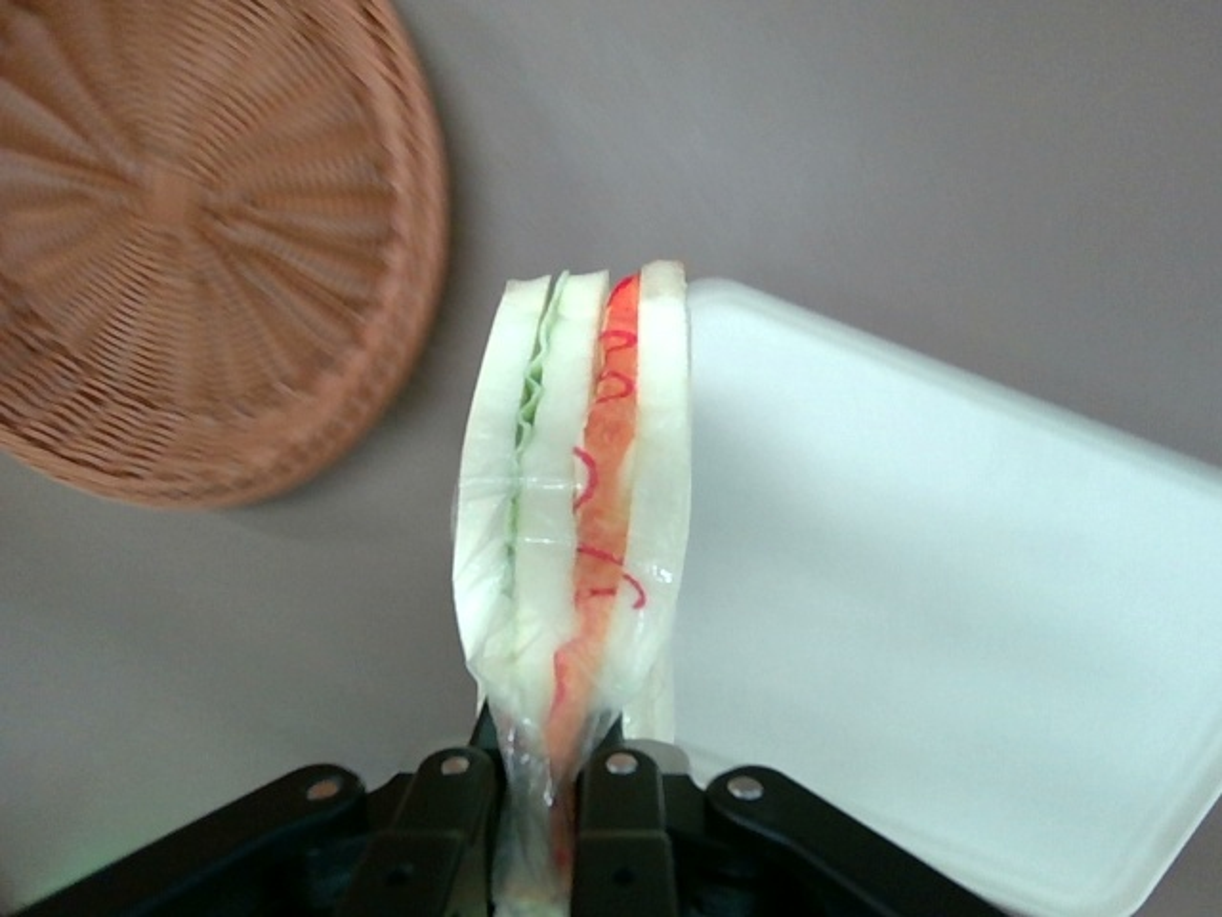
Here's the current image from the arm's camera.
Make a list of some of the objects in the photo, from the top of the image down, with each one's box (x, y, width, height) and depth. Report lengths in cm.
brown wicker basket: [0, 0, 447, 506]; 36.3 cm
white plastic tray: [676, 281, 546, 636]; 39.6 cm

